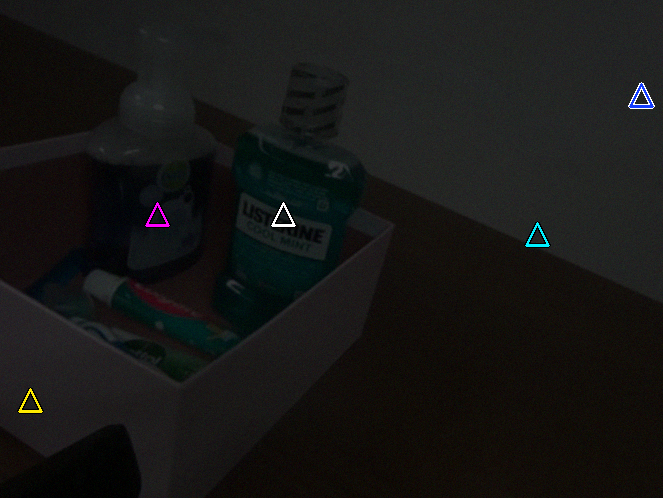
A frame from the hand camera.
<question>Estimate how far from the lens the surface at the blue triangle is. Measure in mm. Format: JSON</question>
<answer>{"result_mm": 505}</answer>
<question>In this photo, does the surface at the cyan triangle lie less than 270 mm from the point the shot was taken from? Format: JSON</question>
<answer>{"result": false}</answer>
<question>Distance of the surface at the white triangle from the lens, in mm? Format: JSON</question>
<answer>{"result_mm": 329}</answer>
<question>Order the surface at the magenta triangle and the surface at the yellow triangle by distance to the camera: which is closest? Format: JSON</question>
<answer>{"result": "surface at the yellow triangle"}</answer>
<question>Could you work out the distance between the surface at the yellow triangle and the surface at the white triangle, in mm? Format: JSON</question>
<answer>{"result_mm": 149}</answer>
